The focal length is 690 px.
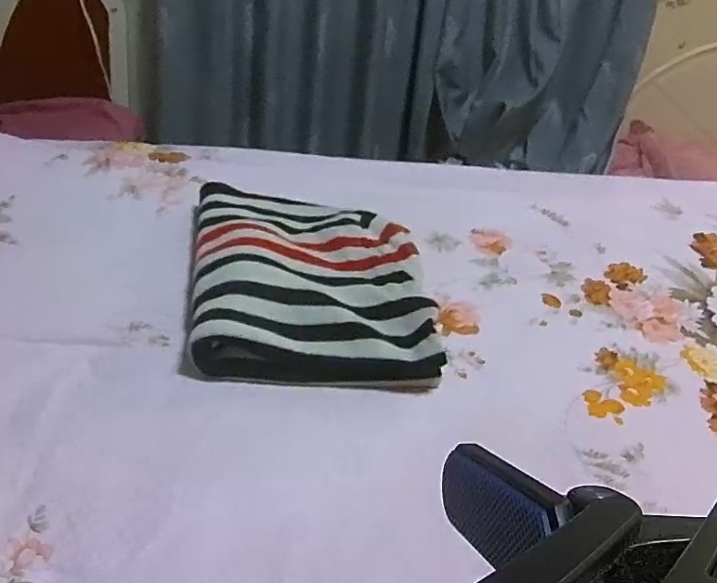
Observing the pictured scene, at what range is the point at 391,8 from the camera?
1.798 m

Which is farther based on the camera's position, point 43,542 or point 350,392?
point 350,392

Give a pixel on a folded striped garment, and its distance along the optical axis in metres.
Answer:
(311,291), 0.615 metres

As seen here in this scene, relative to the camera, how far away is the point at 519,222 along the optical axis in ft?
2.932

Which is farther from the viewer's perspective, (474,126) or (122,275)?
(474,126)

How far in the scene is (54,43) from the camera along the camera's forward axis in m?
1.713

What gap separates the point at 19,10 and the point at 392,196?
1381mm

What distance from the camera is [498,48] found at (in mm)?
1850

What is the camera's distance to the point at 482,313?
701 millimetres

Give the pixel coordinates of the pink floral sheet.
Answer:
[51, 365]

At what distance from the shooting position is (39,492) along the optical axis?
0.430 meters

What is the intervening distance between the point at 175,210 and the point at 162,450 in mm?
387

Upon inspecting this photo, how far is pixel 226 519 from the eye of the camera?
0.447 metres

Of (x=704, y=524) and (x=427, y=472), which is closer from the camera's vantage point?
(x=704, y=524)

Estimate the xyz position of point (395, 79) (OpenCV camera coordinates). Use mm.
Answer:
(117, -592, 1900)

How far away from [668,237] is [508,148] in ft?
3.594

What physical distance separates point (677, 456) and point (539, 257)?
12.92 inches

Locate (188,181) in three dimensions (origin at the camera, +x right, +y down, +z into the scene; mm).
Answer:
(-218, -143, 872)

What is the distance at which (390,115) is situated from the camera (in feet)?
6.420
